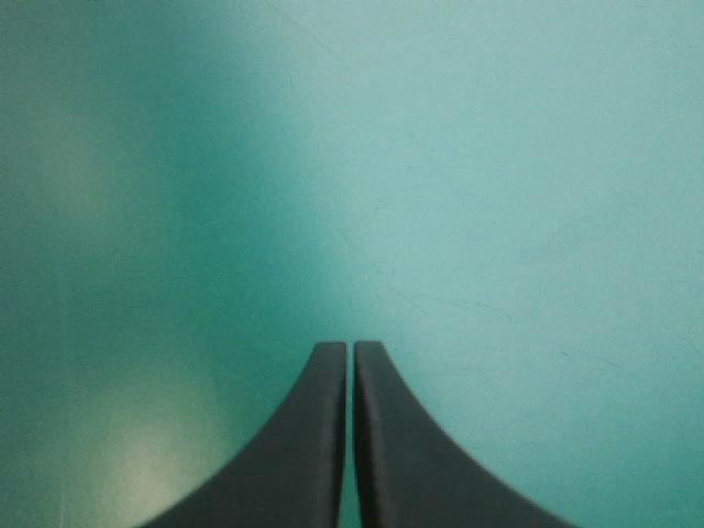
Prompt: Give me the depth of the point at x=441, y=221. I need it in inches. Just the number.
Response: 14.6

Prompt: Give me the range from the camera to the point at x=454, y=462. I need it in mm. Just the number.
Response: 73

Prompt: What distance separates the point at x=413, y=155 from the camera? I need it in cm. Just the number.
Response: 38.2

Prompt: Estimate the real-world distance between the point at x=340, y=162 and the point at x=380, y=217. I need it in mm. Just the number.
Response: 49

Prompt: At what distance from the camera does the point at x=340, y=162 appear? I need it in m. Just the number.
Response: 0.384

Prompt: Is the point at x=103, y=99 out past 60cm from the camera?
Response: No.

